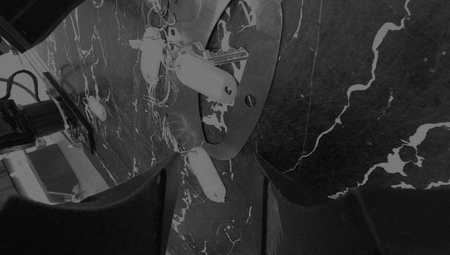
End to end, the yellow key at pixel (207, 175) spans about 5 cm.
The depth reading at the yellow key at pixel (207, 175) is 19 cm.
